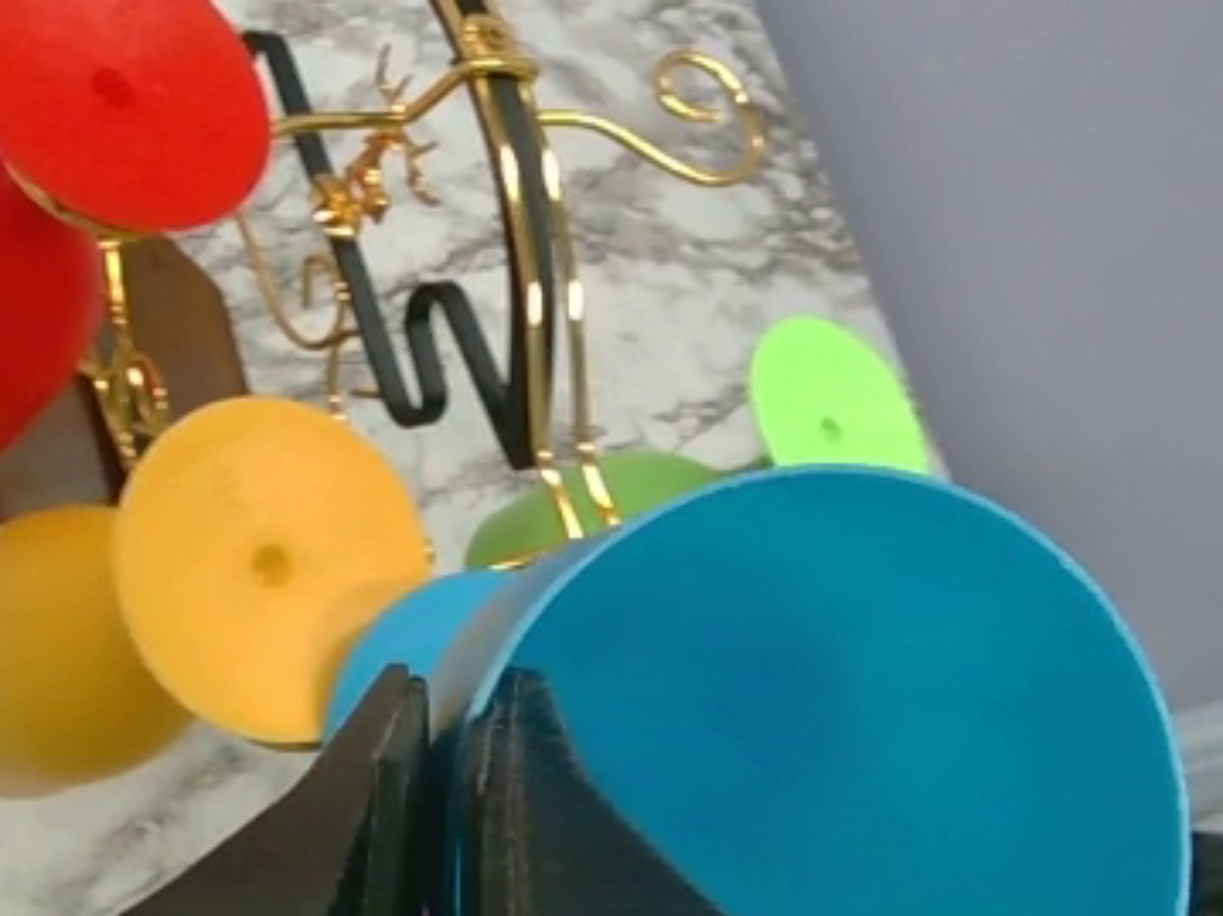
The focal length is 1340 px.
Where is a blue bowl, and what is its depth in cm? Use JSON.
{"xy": [860, 699], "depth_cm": 17.5}
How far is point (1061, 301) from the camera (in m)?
0.882
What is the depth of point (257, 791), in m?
0.565
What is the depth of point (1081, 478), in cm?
89.9
